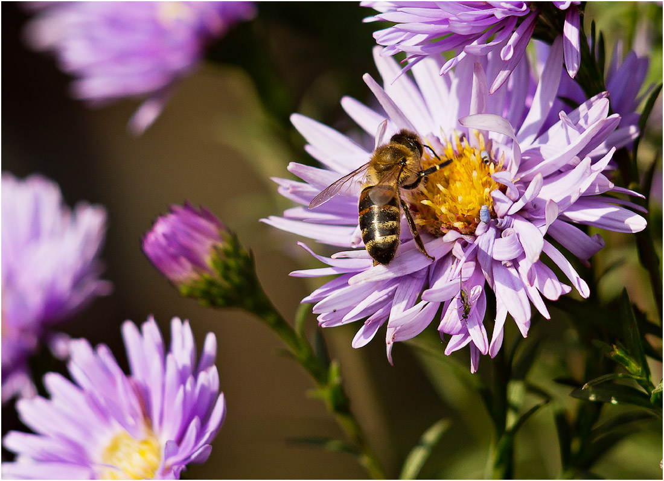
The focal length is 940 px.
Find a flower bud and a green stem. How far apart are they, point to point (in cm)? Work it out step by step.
Flower bud: pixel (201, 256), depth ≈ 9.6 cm
Green stem: pixel (319, 376), depth ≈ 9.2 cm
Gap in the image plane ≈ 1.7 cm
Depth gap = 9.6 - 9.2 = 0.4 cm
Distance = sqrt(gap in the image plane^2 + depth gap^2) = sqrt(1.7^2 + 0.4^2) = 1.7 cm
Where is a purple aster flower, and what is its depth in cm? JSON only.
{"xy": [463, 203], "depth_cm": 8.6}
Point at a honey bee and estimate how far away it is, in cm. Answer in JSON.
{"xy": [386, 193], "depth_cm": 8.8}
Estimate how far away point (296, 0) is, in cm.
12.6
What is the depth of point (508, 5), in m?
0.075
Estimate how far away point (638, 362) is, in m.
0.076
